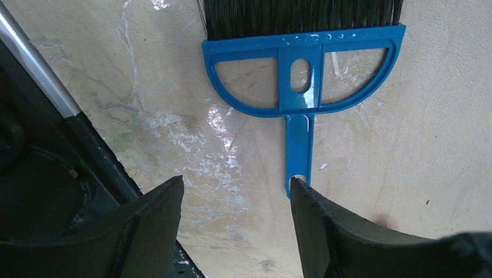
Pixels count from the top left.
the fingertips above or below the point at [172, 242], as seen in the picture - above
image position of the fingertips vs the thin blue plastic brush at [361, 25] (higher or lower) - lower
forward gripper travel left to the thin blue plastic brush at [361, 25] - 5 centimetres
